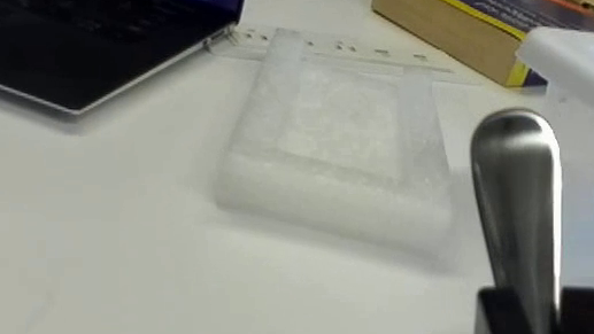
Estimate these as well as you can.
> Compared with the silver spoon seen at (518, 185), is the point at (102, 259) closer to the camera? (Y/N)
N
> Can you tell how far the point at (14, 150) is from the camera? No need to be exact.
42 cm
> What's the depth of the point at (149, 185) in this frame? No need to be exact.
42 cm
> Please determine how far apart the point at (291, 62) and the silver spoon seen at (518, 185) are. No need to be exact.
39 cm
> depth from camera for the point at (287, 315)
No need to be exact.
35 cm
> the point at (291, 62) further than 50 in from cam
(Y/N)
N
